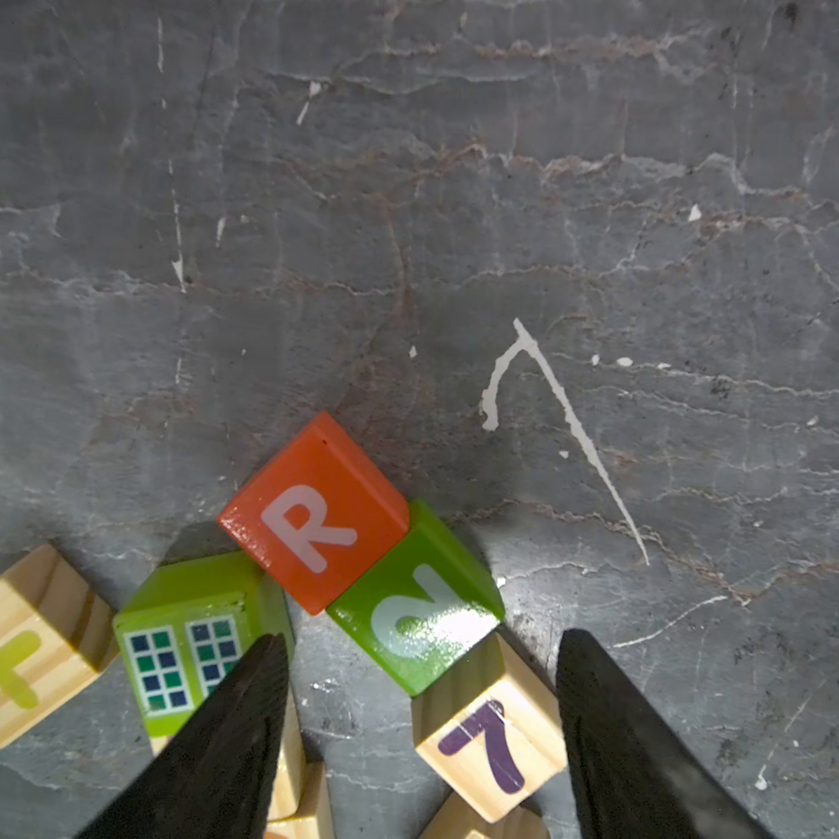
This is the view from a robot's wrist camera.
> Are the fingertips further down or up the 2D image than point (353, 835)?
Up.
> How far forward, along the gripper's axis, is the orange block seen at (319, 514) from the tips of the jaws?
1.5 cm.
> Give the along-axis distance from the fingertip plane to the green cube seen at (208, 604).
0.6 cm.
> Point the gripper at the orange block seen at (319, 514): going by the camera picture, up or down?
Up.
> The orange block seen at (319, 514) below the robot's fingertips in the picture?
No.
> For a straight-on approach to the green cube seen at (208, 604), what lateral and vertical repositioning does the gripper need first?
Left by 4.5 cm and up by 0.9 cm.
